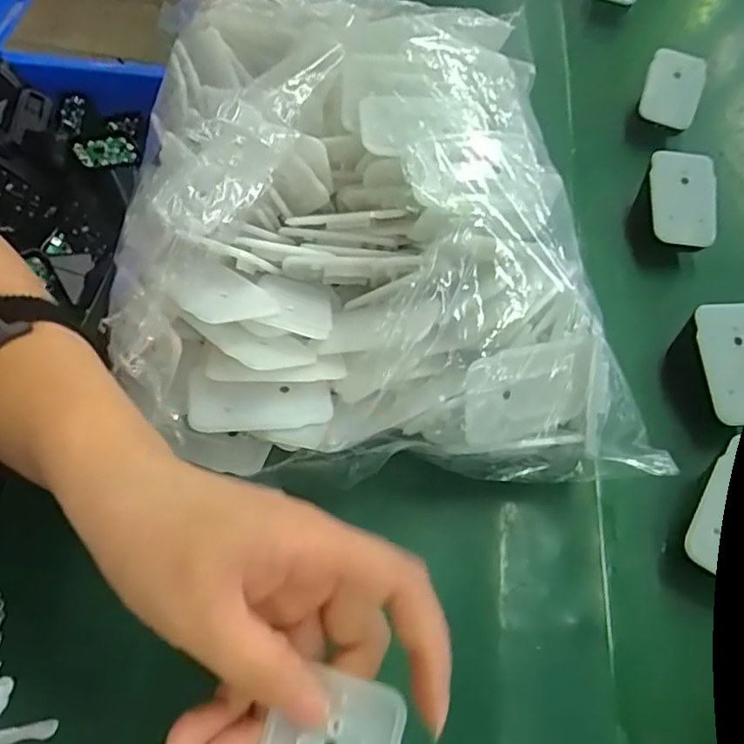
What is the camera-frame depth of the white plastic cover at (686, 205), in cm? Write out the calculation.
Opposite edges: (682, 152), (682, 246)
Real size parallel to the image plane ≈ 6.3 cm
Size in the image = 246 - 152 = 94 px
Focal length ≈ 600 px
Distance = focal length * real size / size in the image = 600 * 6.3 / 94 = 40.2 cm
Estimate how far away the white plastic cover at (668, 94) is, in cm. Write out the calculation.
Opposite edges: (683, 52), (661, 126)
Real size parallel to the image plane ≈ 5.9 cm
Size in the image = sqrt((683 - 661)^2 + (126 - 52)^2) = 77 px
Distance = focal length * real size / size in the image = 600 * 5.9 / 77 = 46.0 cm
